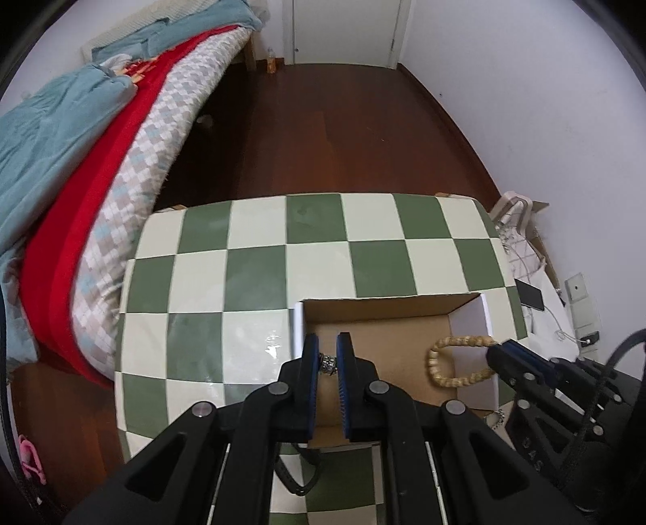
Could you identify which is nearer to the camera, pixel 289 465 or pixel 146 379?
pixel 289 465

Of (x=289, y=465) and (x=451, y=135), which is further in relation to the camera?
(x=451, y=135)

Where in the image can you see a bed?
[80,162]

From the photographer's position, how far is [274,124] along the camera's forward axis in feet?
3.568

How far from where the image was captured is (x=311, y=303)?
0.208 metres

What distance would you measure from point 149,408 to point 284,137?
45.90 inches

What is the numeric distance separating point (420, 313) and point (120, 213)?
49.0cm

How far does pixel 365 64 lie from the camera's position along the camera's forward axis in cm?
153.7

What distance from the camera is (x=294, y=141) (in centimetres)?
103.1

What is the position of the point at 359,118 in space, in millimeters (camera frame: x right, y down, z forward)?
(187, -842, 1140)

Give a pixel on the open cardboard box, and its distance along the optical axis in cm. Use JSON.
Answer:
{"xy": [383, 300], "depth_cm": 21.0}

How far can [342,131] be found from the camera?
1078mm

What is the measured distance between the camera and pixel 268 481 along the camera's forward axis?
43 millimetres

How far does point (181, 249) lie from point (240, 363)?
173 millimetres

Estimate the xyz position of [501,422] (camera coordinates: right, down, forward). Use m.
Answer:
(0.231, 0.194, 0.218)

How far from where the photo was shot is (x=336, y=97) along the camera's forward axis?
123.1 cm

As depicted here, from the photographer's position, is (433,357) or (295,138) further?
(295,138)

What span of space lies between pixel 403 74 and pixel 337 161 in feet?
4.724

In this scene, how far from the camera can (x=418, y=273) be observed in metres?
0.295
